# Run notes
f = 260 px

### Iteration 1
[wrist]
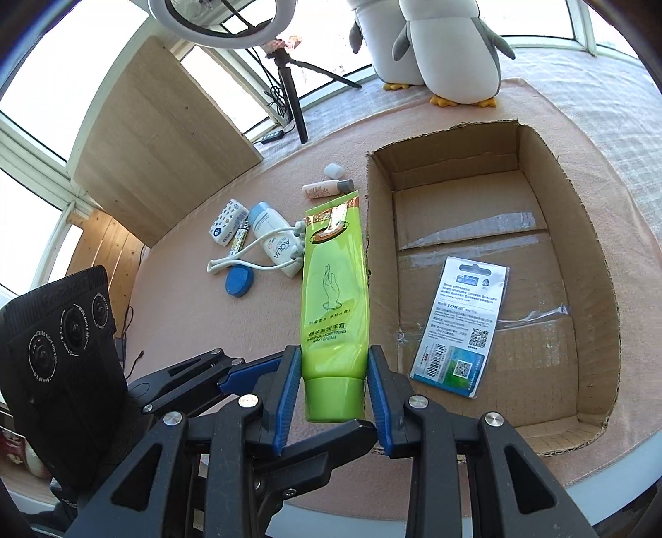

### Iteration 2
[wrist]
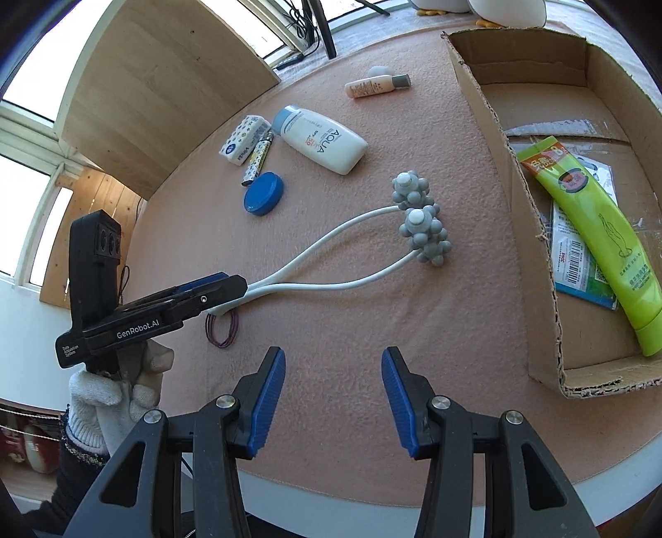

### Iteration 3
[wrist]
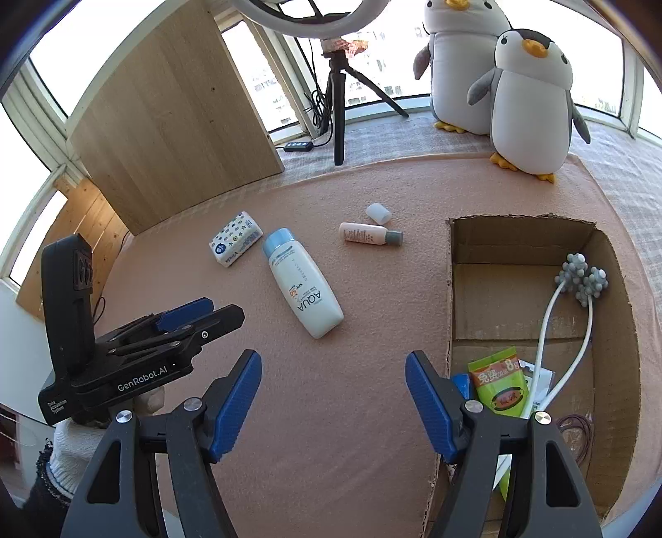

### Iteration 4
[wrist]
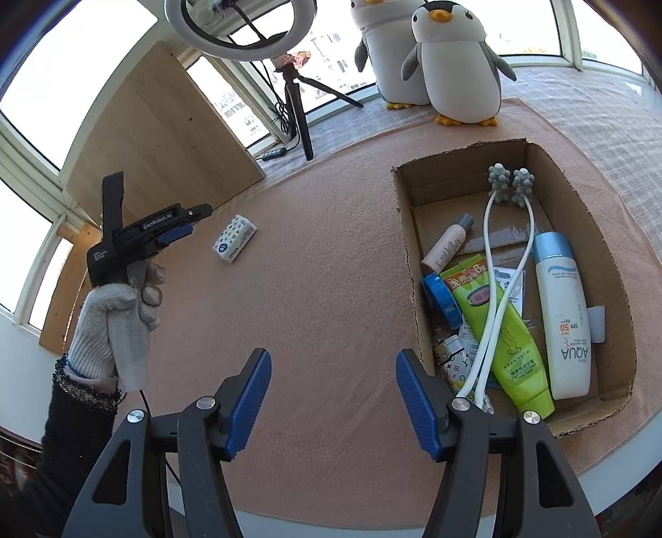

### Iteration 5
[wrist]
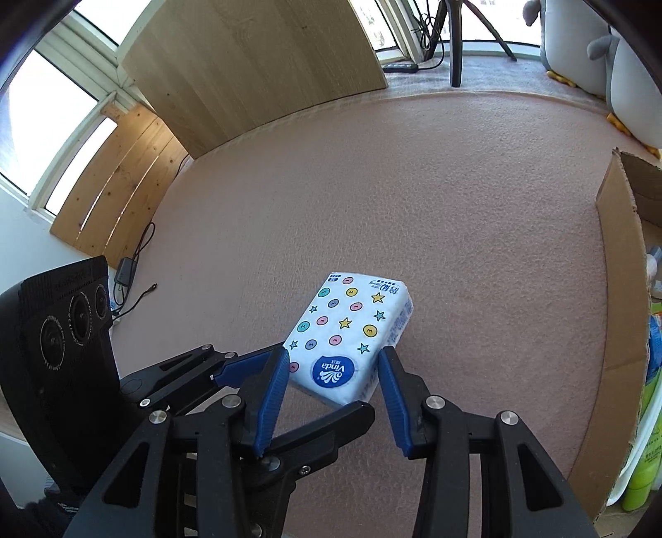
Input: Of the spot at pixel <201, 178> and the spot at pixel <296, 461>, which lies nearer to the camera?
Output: The spot at pixel <296, 461>.
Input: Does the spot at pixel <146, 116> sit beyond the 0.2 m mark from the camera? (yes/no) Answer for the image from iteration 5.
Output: Yes.
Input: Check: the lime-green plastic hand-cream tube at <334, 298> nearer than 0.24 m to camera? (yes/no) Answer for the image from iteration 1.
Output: Yes.
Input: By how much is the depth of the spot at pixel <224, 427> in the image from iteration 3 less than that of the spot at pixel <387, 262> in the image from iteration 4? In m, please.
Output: 0.204 m.
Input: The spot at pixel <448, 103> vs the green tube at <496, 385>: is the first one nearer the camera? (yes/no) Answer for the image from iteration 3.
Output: No.
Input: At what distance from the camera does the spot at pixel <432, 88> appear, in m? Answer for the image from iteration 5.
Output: About 0.267 m.
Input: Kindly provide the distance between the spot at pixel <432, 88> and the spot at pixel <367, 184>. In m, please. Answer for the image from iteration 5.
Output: About 0.216 m.
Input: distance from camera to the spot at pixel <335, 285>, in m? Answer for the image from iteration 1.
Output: About 0.139 m.
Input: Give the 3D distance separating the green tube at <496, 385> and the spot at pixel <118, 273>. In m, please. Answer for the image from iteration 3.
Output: About 0.837 m.
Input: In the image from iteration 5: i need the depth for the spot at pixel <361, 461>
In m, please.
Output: About 0.154 m.
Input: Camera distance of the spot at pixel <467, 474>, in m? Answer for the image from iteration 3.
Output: About 0.044 m.
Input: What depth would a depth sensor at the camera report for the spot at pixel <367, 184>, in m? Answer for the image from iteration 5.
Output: About 0.247 m.
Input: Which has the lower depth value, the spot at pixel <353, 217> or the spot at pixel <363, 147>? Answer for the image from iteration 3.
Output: The spot at pixel <353, 217>.
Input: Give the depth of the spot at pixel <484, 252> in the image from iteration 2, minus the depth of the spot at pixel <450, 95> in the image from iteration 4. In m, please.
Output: -0.120 m.
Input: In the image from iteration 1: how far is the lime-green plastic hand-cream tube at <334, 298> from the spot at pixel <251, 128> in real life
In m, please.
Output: About 0.634 m.
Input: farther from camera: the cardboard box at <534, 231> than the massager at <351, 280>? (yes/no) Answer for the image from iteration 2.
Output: No.
